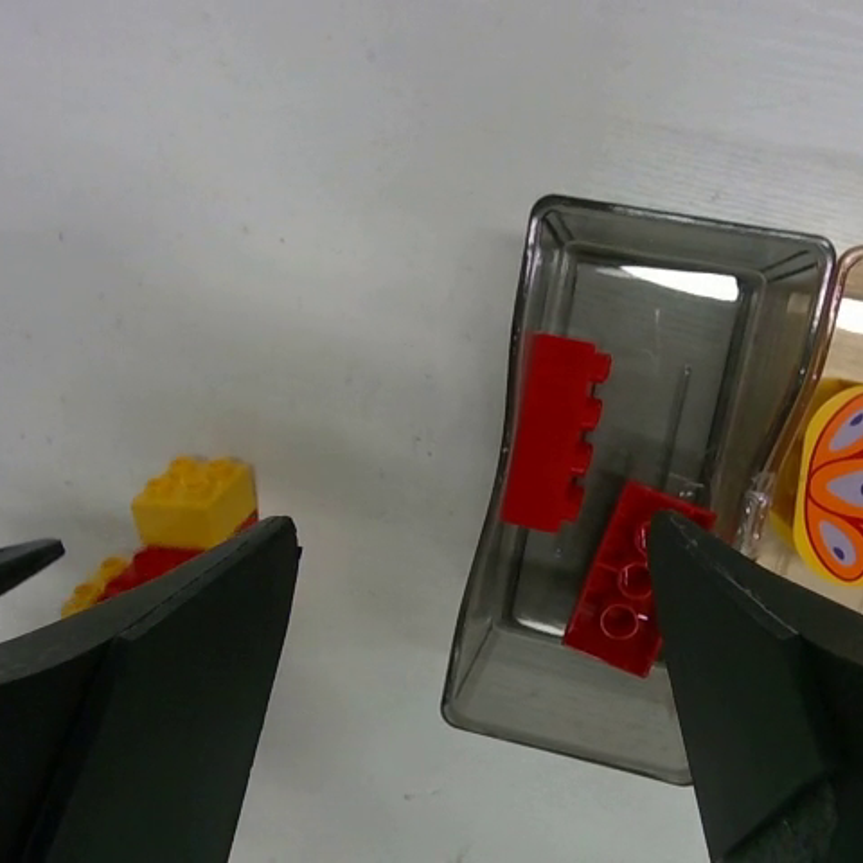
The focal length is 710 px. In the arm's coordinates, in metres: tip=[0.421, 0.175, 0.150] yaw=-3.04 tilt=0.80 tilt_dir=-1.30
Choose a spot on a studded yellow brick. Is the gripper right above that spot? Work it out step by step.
Studded yellow brick: pixel (191, 507)
Going straight down, the gripper lands at: (523, 474)
Error right in the image ≈ -0.121 m
Error up in the image ≈ -0.015 m
Image right, in the arm's axes = (cos(yaw), sin(yaw)) = (cos(-3.04), sin(-3.04)) = (-0.995, -0.101)
Image up, in the arm's axes = (-sin(yaw), cos(yaw)) = (0.101, -0.995)
Move = error right · image right + error up · image up = -0.121 · (-0.995, -0.101) + (-0.015) · (0.101, -0.995) = (0.119, 0.027) m
New position = tip + move = (0.421, 0.175) + (0.119, 0.027) = (0.540, 0.202) m
Length of the move = √(0.119² + 0.027²) = 0.122 m
Lined up (within 0.02 m)? 0.122 ≥ 0.02, so no
